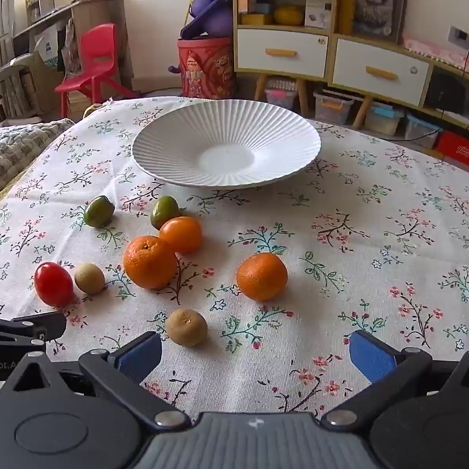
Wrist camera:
(1) How wide is the brown fruit, for grasping purposes? (in cm)
Solution: Something like 2.8 centimetres.
(2) how far away is the brown fruit from the camera in this shot
(in cm)
Solution: 17.6 centimetres from the camera.
